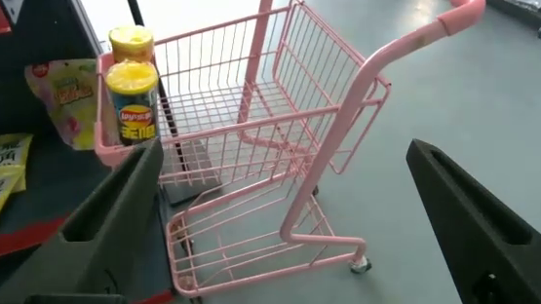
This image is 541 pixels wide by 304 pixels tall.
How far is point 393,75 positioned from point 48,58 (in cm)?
173.4

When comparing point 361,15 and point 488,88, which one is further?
point 361,15

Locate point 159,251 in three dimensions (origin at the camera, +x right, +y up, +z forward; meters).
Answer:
(-0.346, -0.310, 0.974)

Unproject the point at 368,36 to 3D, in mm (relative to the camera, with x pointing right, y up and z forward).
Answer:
(694, 819, 2320)

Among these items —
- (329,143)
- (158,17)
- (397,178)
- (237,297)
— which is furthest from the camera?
(158,17)

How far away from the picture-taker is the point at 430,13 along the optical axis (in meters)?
2.592

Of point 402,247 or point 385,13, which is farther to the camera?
point 385,13

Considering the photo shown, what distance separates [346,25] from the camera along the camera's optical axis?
241.8 cm

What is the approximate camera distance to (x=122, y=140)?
477mm

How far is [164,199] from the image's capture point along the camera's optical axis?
1.182m

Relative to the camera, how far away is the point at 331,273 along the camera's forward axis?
113.5 centimetres

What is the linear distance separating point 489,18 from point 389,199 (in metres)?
1.925

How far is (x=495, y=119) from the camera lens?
5.612 feet

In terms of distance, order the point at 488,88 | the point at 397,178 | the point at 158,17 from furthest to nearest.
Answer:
the point at 158,17 → the point at 488,88 → the point at 397,178

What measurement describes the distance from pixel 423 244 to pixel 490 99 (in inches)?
41.94

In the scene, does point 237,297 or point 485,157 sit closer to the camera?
point 237,297

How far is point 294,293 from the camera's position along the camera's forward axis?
3.535 ft

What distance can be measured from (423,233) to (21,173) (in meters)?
1.304

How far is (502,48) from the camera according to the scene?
215.4 centimetres

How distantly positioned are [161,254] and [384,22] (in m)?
2.309

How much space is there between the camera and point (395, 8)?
8.649ft

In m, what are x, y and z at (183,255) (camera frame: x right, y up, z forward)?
(-0.294, -0.350, 1.061)

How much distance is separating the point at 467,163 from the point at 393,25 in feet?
4.467
